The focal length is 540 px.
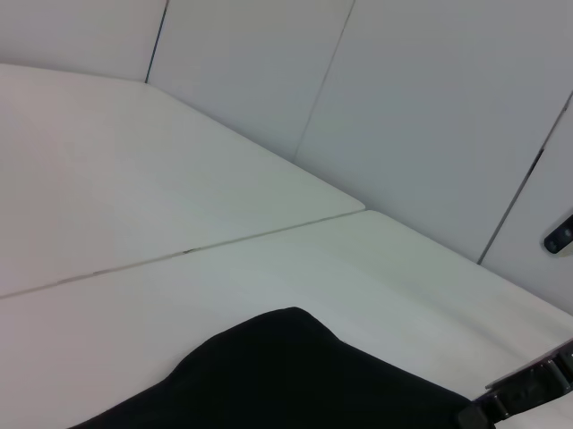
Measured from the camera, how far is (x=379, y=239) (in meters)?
0.82

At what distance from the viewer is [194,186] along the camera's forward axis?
739 mm

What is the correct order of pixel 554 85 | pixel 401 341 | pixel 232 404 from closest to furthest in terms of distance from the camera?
pixel 232 404 → pixel 401 341 → pixel 554 85

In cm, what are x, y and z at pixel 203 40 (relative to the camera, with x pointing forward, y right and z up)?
(110.5, -15.5, 35.8)

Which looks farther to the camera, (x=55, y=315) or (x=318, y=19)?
(x=318, y=19)

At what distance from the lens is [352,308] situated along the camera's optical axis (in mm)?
577

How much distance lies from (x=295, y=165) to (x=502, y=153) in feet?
1.20

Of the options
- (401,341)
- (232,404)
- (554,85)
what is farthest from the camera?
(554,85)

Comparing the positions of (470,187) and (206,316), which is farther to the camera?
(470,187)

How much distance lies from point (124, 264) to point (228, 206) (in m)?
0.24

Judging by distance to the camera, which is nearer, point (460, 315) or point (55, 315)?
point (55, 315)

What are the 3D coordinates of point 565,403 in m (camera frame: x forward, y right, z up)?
(0.556, 0.288, -0.189)

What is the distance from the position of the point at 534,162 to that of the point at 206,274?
564mm

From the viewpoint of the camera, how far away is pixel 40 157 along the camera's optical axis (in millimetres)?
640

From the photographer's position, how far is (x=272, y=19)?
102.3cm

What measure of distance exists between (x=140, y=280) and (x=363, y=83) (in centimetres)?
61.6

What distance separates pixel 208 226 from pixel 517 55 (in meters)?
0.54

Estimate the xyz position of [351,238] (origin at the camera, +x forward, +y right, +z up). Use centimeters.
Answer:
(78.0, 10.2, -2.9)

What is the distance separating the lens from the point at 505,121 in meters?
0.84

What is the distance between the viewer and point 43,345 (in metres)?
0.36

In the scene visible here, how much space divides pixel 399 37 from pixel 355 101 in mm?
127

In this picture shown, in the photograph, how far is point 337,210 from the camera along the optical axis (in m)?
0.88

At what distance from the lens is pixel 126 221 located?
0.57 metres
